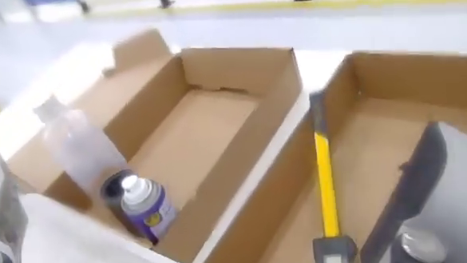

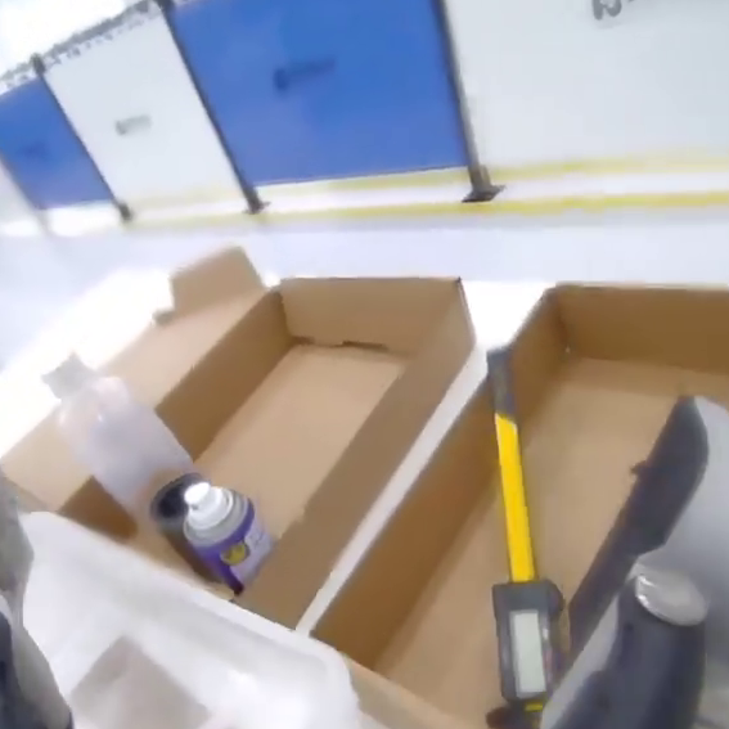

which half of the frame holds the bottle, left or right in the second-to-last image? Left
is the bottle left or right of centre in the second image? Left
